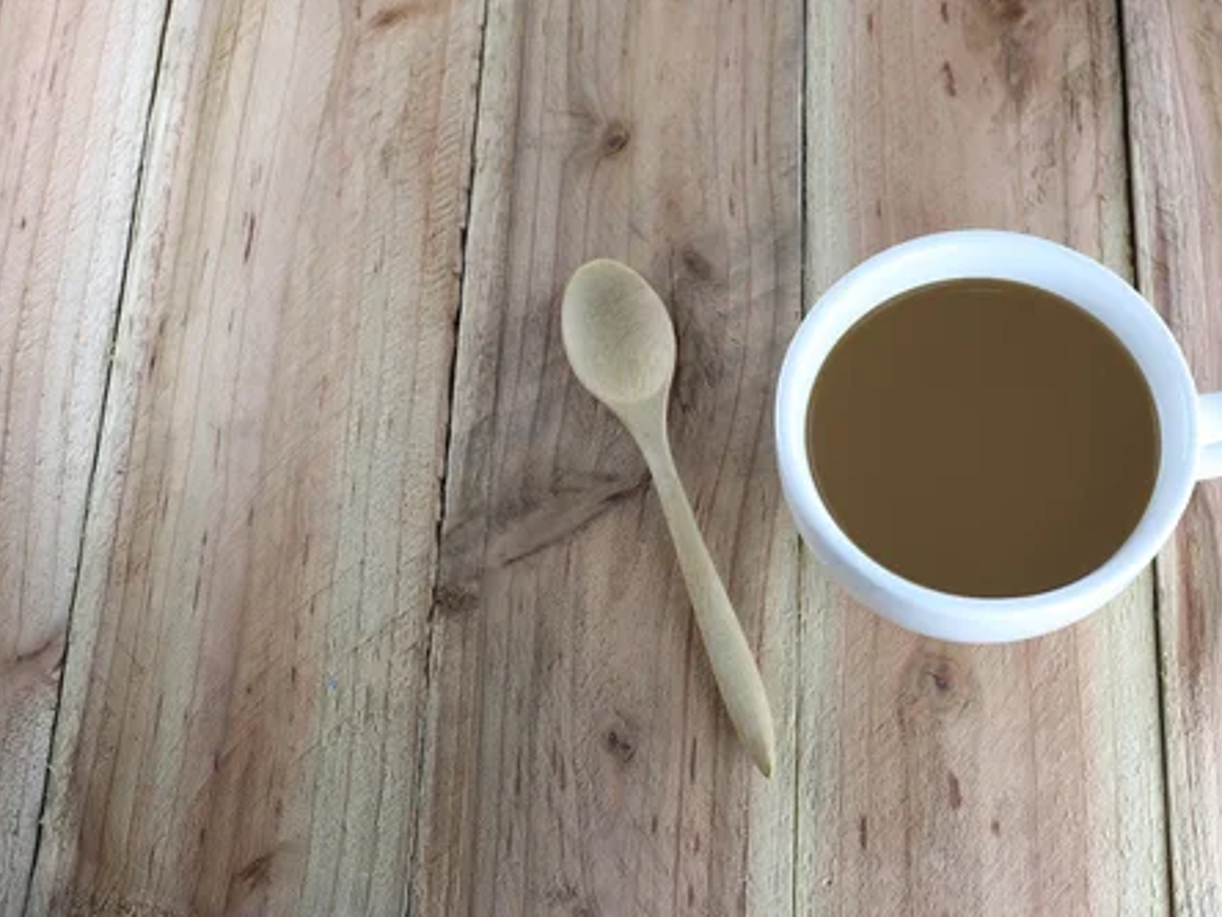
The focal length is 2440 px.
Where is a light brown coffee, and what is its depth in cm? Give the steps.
Location: (983, 439)
Opposite edges: (813, 403), (1154, 472)
Size in the image = sqrt((1154 - 813)**2 + (472 - 403)**2) = 348 px
Real size ~ 7.6 cm
Distance from the camera = focal length * real size / size in the image = 2440 * 7.6 / 348 = 53.3 cm
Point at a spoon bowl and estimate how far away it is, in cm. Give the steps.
Location: (617, 334)
Opposite edges: (590, 262), (642, 400)
Size in the image = sqrt((642 - 590)**2 + (400 - 262)**2) = 147 px
Real size ~ 3.6 cm
Distance from the camera = focal length * real size / size in the image = 2440 * 3.6 / 147 = 59.8 cm
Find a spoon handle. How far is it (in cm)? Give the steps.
Location: (714, 612)
Opposite edges: (653, 433), (769, 775)
Size in the image = sqrt((769 - 653)**2 + (775 - 433)**2) = 361 px
Real size ~ 8.3 cm
Distance from the camera = focal length * real size / size in the image = 2440 * 8.3 / 361 = 56.1 cm
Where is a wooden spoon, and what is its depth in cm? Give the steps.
Location: (639, 403)
Opposite edges: (595, 260), (766, 772)
Size in the image = sqrt((766 - 595)**2 + (772 - 260)**2) = 540 px
Real size ~ 13.0 cm
Distance from the camera = focal length * real size / size in the image = 2440 * 13.0 / 540 = 58.7 cm
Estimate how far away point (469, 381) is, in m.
0.603
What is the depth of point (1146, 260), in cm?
60.6
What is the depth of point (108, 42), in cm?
64.0
